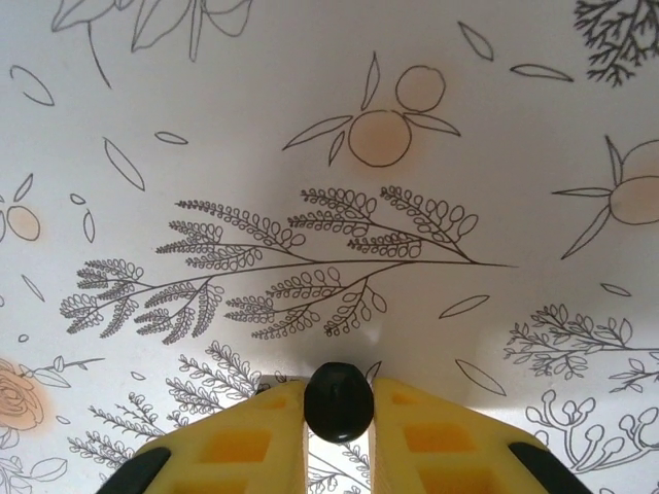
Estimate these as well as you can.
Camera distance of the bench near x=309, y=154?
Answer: 7.9 centimeters
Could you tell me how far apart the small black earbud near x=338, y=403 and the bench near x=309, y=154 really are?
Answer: 5.4 centimeters
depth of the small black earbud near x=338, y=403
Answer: 8.8 centimeters
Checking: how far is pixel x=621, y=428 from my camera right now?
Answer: 8.8 centimeters
